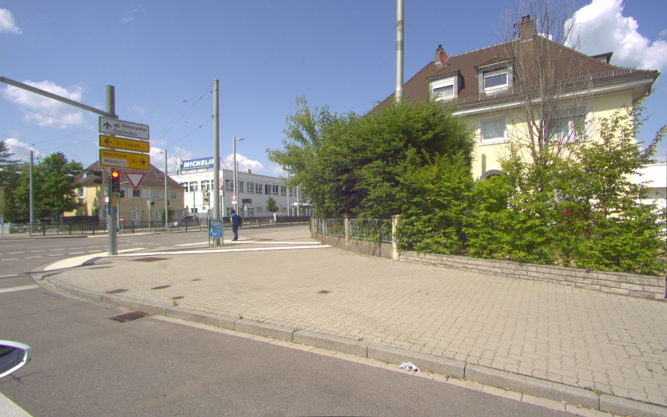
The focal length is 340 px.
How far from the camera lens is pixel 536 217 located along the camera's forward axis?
6667 millimetres

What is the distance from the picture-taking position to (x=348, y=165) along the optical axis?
10487mm

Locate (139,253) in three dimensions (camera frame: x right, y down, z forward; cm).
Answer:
(-758, 146, 1325)

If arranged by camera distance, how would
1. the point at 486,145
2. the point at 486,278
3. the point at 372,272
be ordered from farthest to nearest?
1. the point at 486,145
2. the point at 372,272
3. the point at 486,278

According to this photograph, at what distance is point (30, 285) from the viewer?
25.7ft

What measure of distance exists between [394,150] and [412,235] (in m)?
2.34

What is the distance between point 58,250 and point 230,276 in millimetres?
11621

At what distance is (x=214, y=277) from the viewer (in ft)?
25.9

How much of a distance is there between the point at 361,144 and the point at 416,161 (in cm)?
189

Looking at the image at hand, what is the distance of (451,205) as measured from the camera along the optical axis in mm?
8066

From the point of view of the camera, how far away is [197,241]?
1996 cm

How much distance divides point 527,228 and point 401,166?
381 centimetres

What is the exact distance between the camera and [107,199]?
4169 centimetres

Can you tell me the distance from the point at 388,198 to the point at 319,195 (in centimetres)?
692

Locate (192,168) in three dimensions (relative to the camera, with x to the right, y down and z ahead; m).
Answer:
(-28.44, -9.03, 68.59)

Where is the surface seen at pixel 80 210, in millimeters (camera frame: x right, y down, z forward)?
(-35143, -588, 47235)

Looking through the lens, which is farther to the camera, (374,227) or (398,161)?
(374,227)

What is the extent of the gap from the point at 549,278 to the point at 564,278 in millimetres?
237

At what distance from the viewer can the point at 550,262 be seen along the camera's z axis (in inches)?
252

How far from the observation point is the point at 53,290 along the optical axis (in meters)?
7.35

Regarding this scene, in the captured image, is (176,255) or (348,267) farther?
(176,255)

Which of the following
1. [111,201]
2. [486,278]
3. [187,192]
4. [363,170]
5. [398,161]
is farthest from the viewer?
[187,192]

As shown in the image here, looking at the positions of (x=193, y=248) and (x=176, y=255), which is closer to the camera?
(x=176, y=255)
